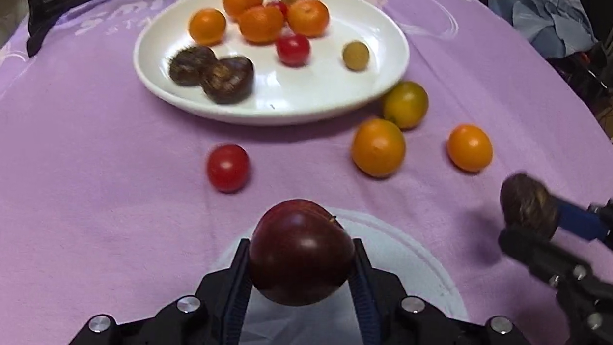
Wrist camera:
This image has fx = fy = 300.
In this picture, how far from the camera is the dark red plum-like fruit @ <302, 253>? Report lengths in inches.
3.7 inches.
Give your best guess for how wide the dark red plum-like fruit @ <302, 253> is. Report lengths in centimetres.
3.8 centimetres.
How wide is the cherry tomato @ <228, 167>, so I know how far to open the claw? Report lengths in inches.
1.1 inches.
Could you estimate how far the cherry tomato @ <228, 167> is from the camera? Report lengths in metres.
0.178 metres.
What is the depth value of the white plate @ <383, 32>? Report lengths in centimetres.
28.4 centimetres.
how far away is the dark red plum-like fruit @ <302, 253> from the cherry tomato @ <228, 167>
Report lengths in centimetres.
9.9 centimetres.
